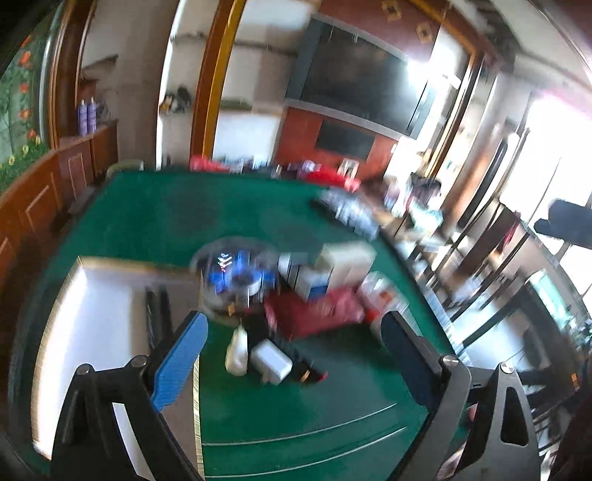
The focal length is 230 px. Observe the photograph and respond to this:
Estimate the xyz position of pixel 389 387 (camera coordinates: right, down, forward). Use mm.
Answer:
(145, 214, 278)

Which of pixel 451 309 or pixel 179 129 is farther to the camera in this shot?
pixel 179 129

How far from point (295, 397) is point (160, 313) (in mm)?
213

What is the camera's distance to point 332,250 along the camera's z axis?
0.37 m

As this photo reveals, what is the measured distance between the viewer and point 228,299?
33.4cm

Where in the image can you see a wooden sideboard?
[41, 185]

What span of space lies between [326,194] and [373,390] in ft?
1.77

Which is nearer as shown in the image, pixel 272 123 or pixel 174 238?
pixel 174 238

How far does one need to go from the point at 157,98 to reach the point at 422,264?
1.87m

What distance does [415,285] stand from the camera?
0.48 m

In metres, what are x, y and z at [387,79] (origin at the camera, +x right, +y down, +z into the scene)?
(0.686, -1.242, 1.228)

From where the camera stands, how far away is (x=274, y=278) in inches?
15.39

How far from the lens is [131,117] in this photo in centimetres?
109.0

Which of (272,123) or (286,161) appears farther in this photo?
(286,161)

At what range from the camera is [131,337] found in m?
0.23

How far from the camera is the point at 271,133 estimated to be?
4.933ft

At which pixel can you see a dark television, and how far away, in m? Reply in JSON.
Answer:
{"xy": [365, 87], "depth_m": 1.265}

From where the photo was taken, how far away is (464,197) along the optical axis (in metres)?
2.17

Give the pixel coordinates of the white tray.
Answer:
[100,315]

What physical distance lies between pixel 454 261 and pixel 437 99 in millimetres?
1536
